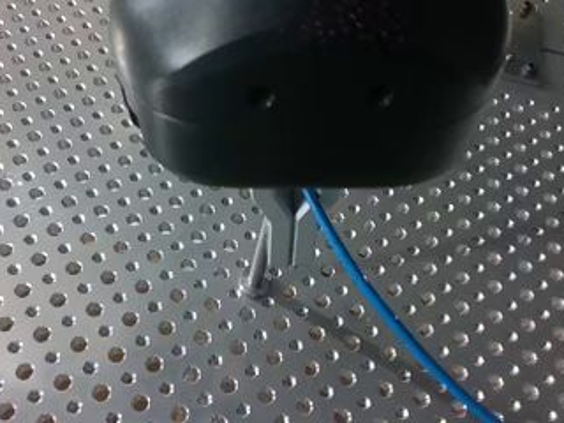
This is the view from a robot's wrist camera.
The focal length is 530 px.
The picture puts pixel x=302, y=309 at a depth of 30.5 centimeters.
The scene depth at pixel x=385, y=222 is 34.4 centimeters.
Taking depth into account, pixel x=217, y=247 and pixel x=302, y=309 are 6.1 centimeters apart.
